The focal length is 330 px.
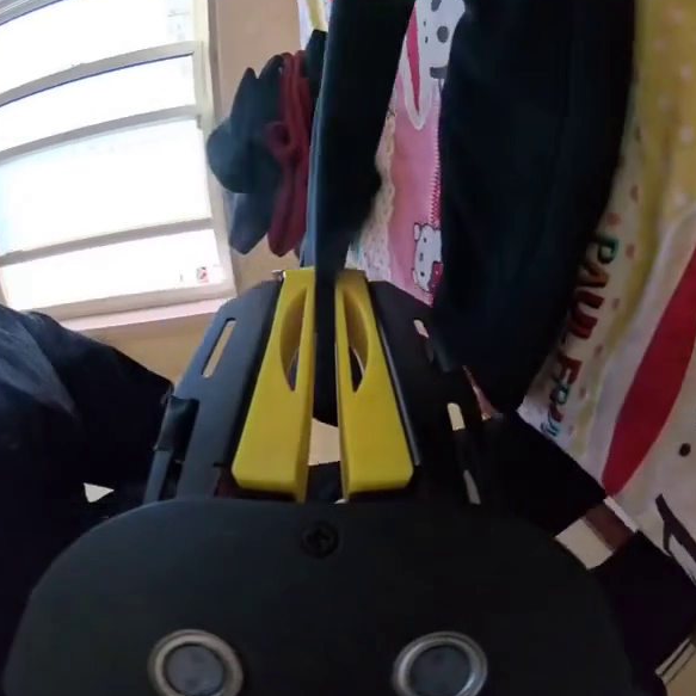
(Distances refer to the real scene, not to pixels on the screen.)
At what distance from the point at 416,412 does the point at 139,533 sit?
6.1cm

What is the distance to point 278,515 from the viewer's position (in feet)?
0.175

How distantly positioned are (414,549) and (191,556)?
0.036 metres

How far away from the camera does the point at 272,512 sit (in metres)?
0.053

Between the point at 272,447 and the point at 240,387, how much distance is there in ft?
0.057

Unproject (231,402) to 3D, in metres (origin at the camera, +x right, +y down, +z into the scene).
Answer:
(-0.027, 0.013, 0.074)

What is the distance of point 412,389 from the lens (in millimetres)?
81

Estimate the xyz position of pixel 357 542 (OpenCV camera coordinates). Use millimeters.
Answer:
(2, 32, 51)

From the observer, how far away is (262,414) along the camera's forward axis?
0.242 ft

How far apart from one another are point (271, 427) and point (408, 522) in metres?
0.035

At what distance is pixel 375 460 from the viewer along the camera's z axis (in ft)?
0.227

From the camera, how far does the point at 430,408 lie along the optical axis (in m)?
0.077

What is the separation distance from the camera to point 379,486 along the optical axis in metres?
0.066

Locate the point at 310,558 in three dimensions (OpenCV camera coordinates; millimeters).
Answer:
(-5, 34, 49)

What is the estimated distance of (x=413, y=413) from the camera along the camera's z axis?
7.6 cm

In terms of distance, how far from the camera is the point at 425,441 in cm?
7.2
